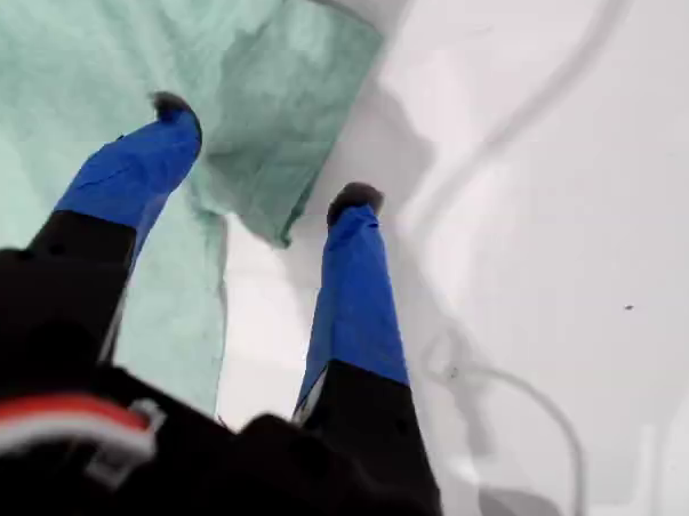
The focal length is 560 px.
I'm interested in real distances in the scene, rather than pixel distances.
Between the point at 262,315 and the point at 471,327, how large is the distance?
0.375 ft

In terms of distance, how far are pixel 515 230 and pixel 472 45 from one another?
8.0 cm

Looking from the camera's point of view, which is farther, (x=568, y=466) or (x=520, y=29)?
(x=568, y=466)

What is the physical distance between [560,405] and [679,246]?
0.300ft

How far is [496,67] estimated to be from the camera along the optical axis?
8.99 inches

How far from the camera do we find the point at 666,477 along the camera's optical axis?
0.27 metres

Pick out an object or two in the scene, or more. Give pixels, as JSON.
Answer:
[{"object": "sleeve", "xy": [297, 103]}]

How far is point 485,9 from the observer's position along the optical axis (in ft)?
0.73

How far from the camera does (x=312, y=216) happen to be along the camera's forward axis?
27.6 cm

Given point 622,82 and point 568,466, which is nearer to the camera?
point 622,82

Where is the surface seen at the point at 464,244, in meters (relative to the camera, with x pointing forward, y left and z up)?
(0.259, -0.055, 0.006)

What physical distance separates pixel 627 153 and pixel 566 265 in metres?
0.05

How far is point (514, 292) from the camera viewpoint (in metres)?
0.26

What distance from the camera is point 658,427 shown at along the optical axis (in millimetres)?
258

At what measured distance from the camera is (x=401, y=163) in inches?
10.04

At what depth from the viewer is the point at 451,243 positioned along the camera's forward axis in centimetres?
26.1

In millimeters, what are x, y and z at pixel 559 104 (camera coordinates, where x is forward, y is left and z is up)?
(225, -85, 61)
